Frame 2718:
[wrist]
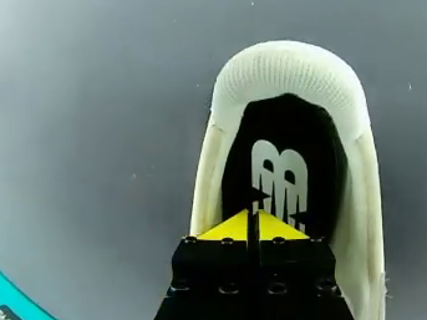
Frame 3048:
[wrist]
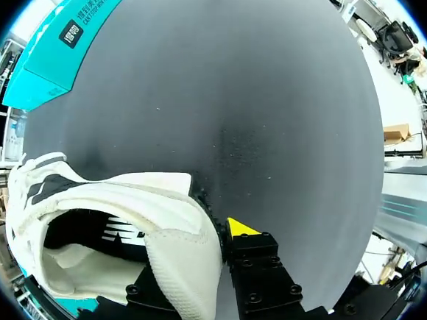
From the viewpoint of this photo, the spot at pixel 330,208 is 180 mm away.
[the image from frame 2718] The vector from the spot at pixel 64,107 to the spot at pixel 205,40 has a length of 157 mm.
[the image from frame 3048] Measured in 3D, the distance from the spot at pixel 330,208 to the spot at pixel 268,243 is 184 mm.
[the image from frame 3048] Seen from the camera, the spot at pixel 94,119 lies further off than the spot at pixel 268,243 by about 112 mm.
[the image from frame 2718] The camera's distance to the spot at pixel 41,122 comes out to 242 mm.
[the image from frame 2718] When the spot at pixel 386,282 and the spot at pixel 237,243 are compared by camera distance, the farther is the spot at pixel 386,282.
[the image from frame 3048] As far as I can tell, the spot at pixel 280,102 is 181 mm from the camera.
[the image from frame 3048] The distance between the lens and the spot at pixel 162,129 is 184 mm.
